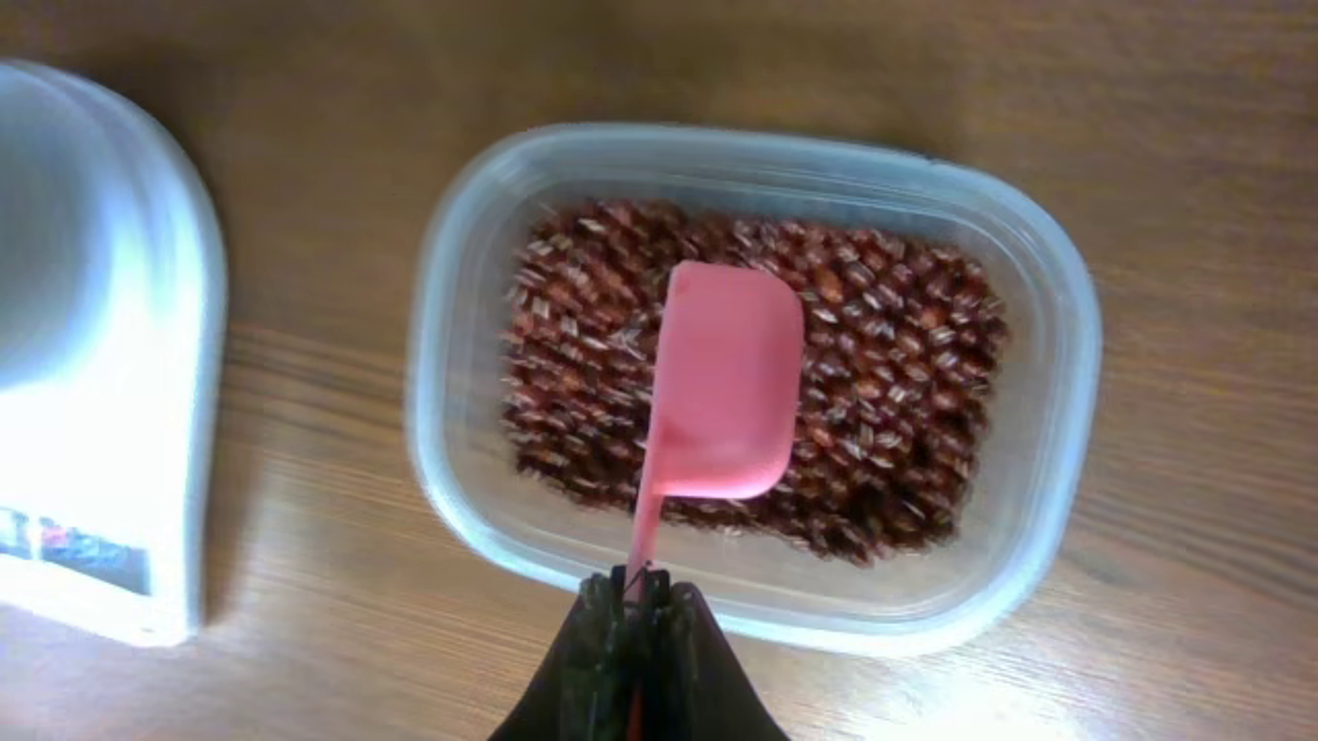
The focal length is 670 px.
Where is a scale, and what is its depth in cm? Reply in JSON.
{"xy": [112, 260], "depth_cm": 23.7}
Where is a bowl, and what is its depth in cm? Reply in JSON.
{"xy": [898, 608], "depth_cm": 16.4}
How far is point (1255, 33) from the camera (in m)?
0.195
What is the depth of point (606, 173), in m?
0.171
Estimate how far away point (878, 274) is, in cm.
17.7
